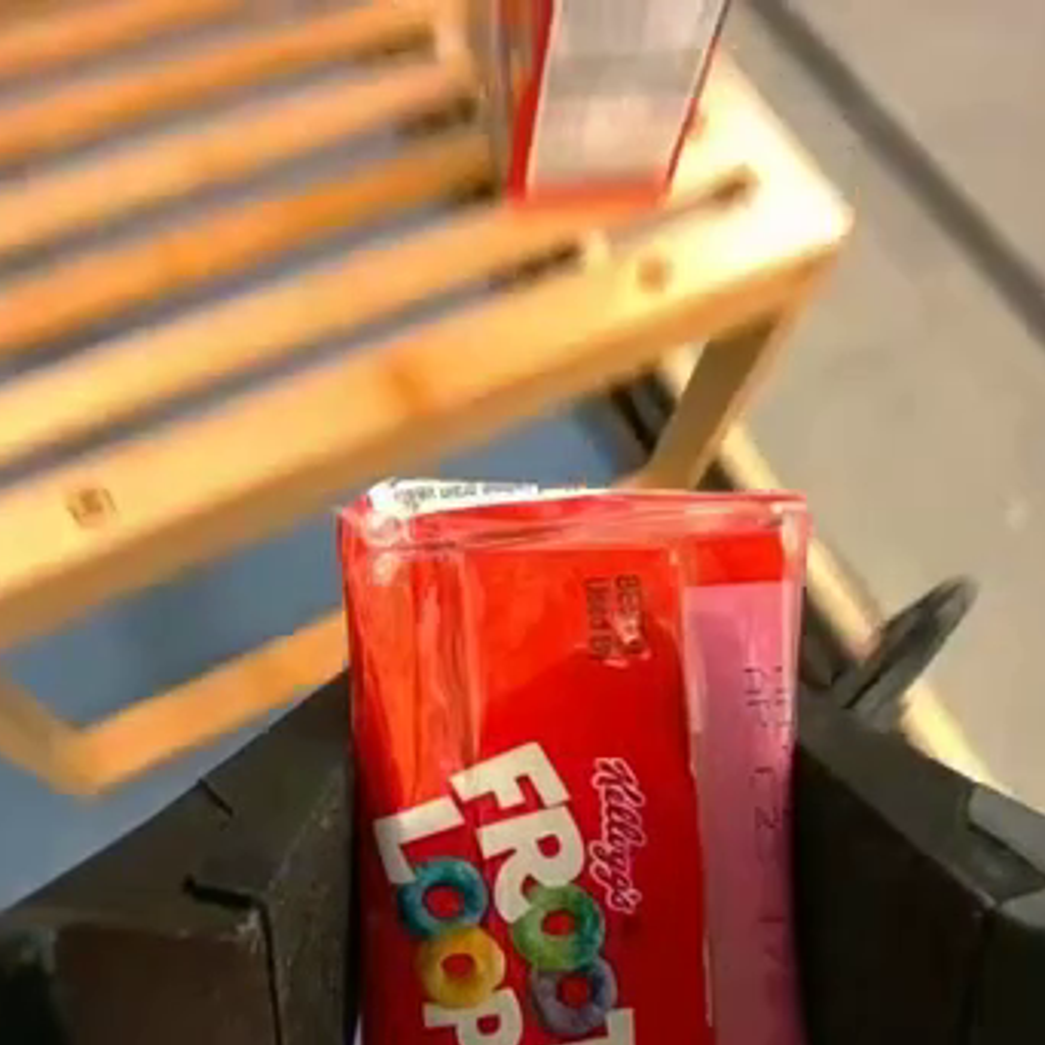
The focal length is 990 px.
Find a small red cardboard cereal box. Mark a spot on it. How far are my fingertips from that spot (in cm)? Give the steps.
Where the fingertips would meet: pixel (574, 712), depth ≈ 10.9 cm
Small red cardboard cereal box: pixel (572, 744), depth ≈ 8.2 cm
Forward = object depth - fingertip depth = 8.2 - 10.9 = -2.7 cm
Right of the fingertips ≈ -0.3 cm
Down from the fingertips ≈ -0.2 cm
Distance = sqrt(forward^2 + right^2 + down^2) = sqrt((-2.7)^2 + (-0.3)^2 + (-0.2)^2) = 2.7 cm
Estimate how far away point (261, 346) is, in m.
0.233
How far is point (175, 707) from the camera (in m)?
0.355
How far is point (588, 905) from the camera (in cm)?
8.1
